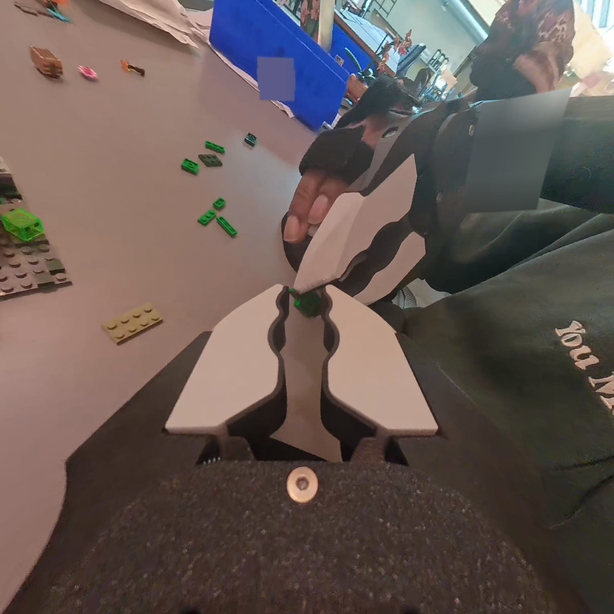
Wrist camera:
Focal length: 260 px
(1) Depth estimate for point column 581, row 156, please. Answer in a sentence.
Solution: Point column 581, row 156 sits 11.7 centimetres from the camera.
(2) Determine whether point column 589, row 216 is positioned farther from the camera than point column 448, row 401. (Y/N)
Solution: Y.
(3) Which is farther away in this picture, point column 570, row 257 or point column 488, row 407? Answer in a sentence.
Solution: In terms of distance to the camera, between point column 570, row 257 and point column 488, row 407 the larger belongs to point column 570, row 257.
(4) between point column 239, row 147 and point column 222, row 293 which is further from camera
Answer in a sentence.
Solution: Between point column 222, row 293 and point column 239, row 147, the one that lies farther from the camera is point column 239, row 147.
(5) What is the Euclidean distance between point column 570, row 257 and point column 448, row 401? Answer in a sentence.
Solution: A string stretched from point column 570, row 257 to point column 448, row 401 would measure 26.8 centimetres.
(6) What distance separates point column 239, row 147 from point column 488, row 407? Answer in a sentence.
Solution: The distance of point column 239, row 147 from point column 488, row 407 is about 42.2 centimetres.
